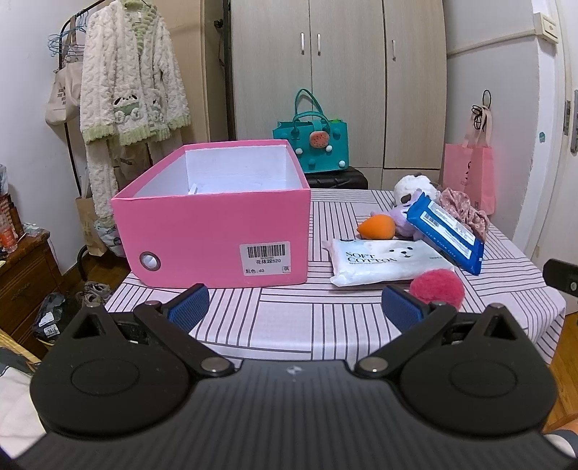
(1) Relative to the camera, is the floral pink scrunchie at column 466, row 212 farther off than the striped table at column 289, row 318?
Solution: yes
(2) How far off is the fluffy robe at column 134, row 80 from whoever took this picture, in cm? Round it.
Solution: approx. 82 centimeters
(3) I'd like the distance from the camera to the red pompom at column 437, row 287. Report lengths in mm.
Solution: approx. 230 millimeters
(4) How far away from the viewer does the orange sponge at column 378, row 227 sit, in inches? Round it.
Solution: approx. 14 inches
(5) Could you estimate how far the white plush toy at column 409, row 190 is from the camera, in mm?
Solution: approx. 424 millimeters
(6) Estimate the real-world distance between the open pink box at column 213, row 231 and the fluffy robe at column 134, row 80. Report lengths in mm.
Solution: approx. 974 millimeters
